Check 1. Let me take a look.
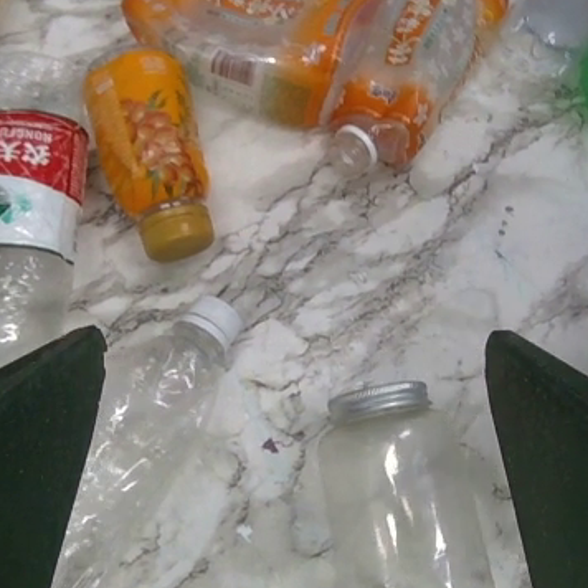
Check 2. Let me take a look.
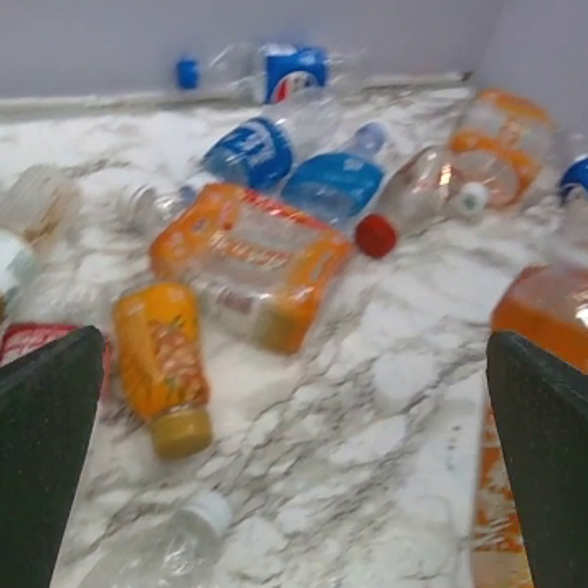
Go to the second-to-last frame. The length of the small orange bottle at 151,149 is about 11.8cm.
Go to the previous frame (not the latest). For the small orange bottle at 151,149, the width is 5.6cm.
